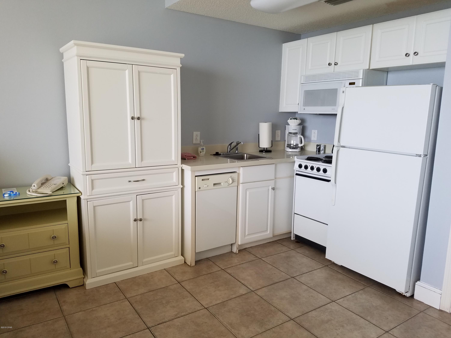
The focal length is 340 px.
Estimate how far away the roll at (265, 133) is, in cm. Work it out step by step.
Opposite edges: (265, 122), (265, 148)
Actual span ≈ 30.1 cm
Span in the image = 148 − 122 = 26 px
Depth = focal length × actual span ÷ span in the image = 340 × 30.1 ÷ 26 = 393.6 cm
